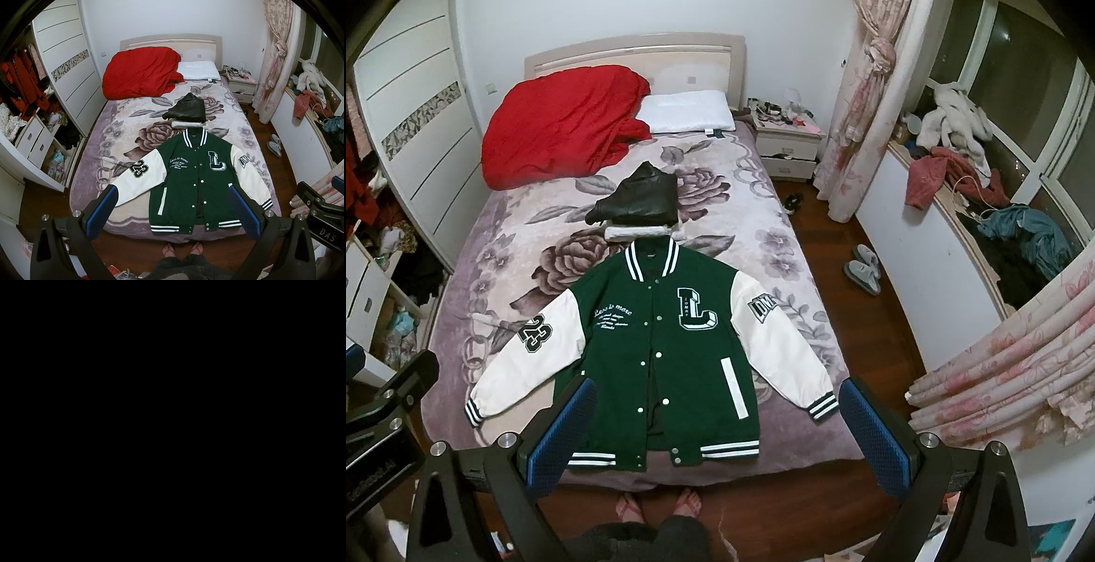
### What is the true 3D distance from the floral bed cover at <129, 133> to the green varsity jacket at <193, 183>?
About 1.9 ft.

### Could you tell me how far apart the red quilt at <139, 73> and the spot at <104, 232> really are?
About 4.8 ft.

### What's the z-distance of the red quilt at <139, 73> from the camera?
About 3.6 ft.

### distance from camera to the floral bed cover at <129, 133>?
About 3.0 ft.

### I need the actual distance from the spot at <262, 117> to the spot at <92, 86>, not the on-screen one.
About 7.7 ft.

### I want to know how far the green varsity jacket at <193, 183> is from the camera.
About 2.1 ft.

